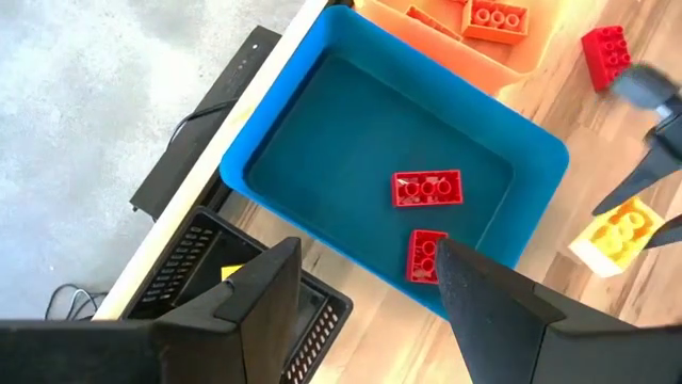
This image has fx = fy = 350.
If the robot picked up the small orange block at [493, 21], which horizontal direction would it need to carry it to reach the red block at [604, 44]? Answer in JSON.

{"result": "right"}

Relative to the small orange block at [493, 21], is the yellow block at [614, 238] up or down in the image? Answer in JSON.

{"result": "down"}

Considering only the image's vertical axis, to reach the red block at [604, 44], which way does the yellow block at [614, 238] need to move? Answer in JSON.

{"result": "up"}

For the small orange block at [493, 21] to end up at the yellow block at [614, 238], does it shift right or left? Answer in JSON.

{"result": "right"}

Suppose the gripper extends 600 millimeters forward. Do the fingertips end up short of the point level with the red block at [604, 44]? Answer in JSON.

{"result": false}

